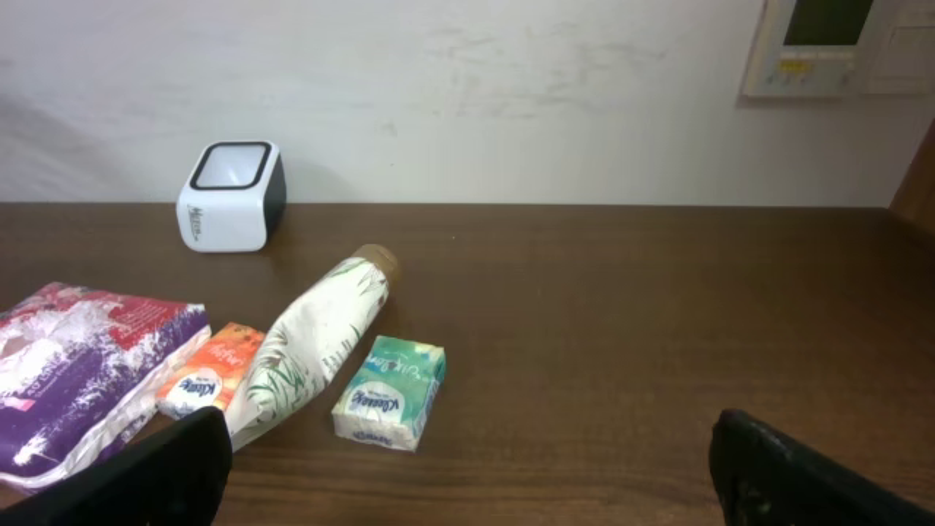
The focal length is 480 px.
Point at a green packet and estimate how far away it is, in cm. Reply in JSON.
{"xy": [382, 409], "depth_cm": 28.4}
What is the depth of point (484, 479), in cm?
27.5
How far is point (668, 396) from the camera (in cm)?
33.2
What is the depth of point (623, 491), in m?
0.269
